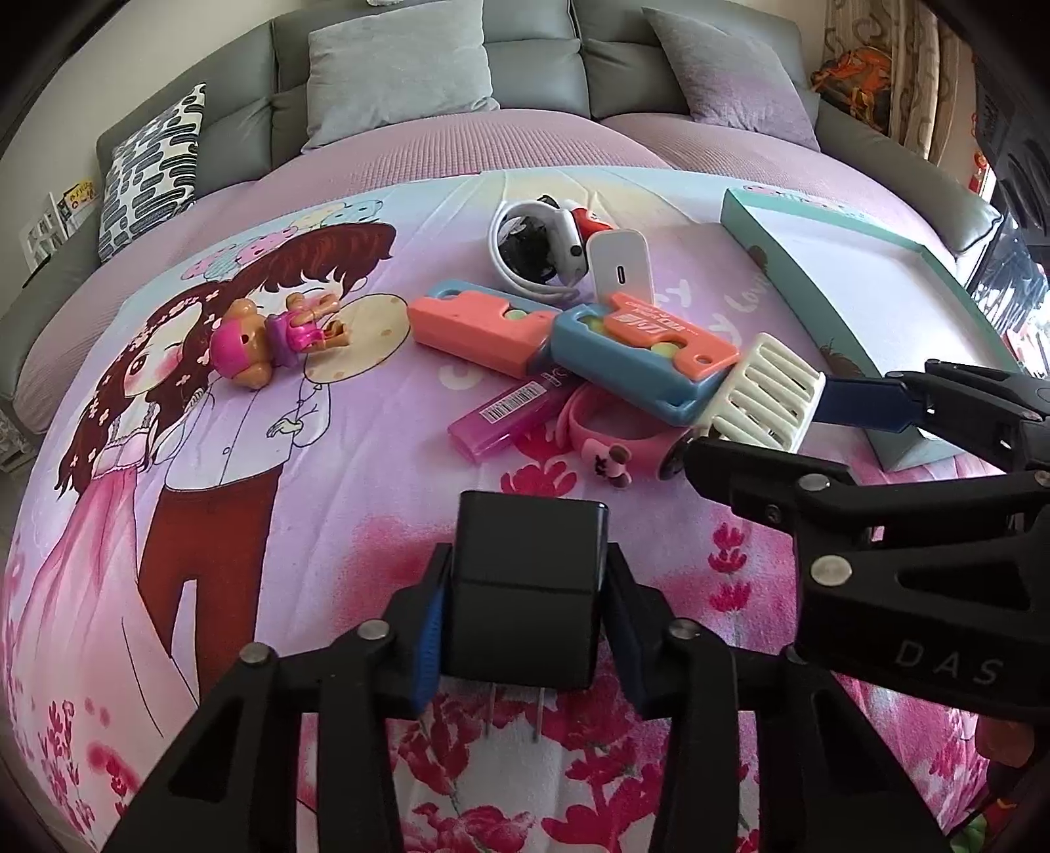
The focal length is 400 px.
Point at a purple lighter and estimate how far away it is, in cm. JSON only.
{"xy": [479, 434], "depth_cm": 14.3}
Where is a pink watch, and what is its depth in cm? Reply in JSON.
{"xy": [647, 448], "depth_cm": 12.5}
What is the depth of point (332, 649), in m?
0.070
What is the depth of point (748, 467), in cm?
9.2
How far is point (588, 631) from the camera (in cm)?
9.4
